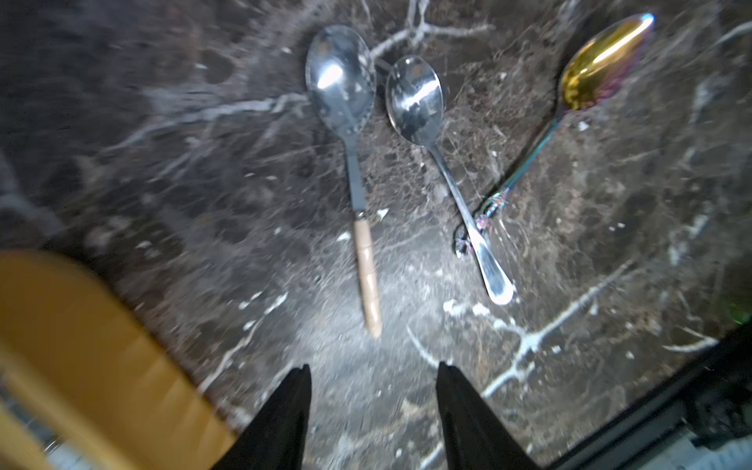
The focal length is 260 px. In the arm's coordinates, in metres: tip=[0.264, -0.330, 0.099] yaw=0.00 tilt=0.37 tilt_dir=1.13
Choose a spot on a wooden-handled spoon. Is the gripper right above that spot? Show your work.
Wooden-handled spoon: pixel (366, 268)
Spot straight below the gripper: (350, 290)
Error right in the picture ≈ 0.010 m
Error up in the picture ≈ 0.016 m
Picture right, in the arm's axes = (cos(yaw), sin(yaw)) = (cos(0.00), sin(0.00)) = (1.000, 0.000)
Picture up, in the arm's axes = (-sin(yaw), cos(yaw)) = (0.000, 1.000)
Move = error right * picture right + error up * picture up = 0.010 * (1.000, 0.000) + 0.016 * (0.000, 1.000) = (0.010, 0.016) m
New position = tip + move = (0.264, -0.330) + (0.010, 0.016) = (0.274, -0.314) m
Length of the move = sqrt(0.010^2 + 0.016^2) = 0.019 m
Lined up (within 0.02 m)? 0.019 < 0.02, so yes
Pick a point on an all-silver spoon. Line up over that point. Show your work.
All-silver spoon: pixel (414, 102)
Spot straight below the gripper: (350, 290)
Error right in the picture ≈ 0.038 m
Error up in the picture ≈ 0.111 m
Picture right, in the arm's axes = (cos(yaw), sin(yaw)) = (cos(0.00), sin(0.00)) = (1.000, 0.000)
Picture up, in the arm's axes = (-sin(yaw), cos(yaw)) = (0.000, 1.000)
Move = error right * picture right + error up * picture up = 0.038 * (1.000, 0.000) + 0.111 * (0.000, 1.000) = (0.038, 0.111) m
New position = tip + move = (0.264, -0.330) + (0.038, 0.111) = (0.302, -0.219) m
Length of the move = sqrt(0.038^2 + 0.111^2) = 0.117 m
Lined up already (within 0.02 m)? 0.117 >= 0.02, so no
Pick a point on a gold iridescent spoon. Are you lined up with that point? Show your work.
Gold iridescent spoon: pixel (598, 69)
Spot straight below the gripper: (350, 290)
Error right in the picture ≈ 0.154 m
Error up in the picture ≈ 0.132 m
Picture right, in the arm's axes = (cos(yaw), sin(yaw)) = (cos(0.00), sin(0.00)) = (1.000, 0.000)
Picture up, in the arm's axes = (-sin(yaw), cos(yaw)) = (0.000, 1.000)
Move = error right * picture right + error up * picture up = 0.154 * (1.000, 0.000) + 0.132 * (0.000, 1.000) = (0.154, 0.132) m
New position = tip + move = (0.264, -0.330) + (0.154, 0.132) = (0.418, -0.198) m
Length of the move = sqrt(0.154^2 + 0.132^2) = 0.203 m
Lined up (within 0.02 m)? 0.203 >= 0.02, so no
